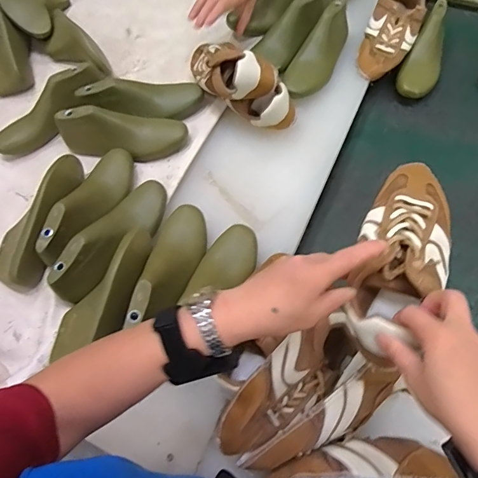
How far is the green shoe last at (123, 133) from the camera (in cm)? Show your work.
Edge pixels: (55, 124), (187, 139)
Real size ≈ 23.3 cm
Size in the image = sqrt((187 - 55)^2 + (139 - 124)^2) = 133 px
Focal length ≈ 410 px
Depth = focal length * real size / size in the image = 410 * 23.3 / 133 = 71.8 cm
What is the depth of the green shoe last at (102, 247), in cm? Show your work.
Edge pixels: (53, 290), (164, 189)
Real size ≈ 23.0 cm
Size in the image = sqrt((164 - 53)^2 + (290 - 189)^2) = 150 px
Depth = focal length * real size / size in the image = 410 * 23.0 / 150 = 62.9 cm
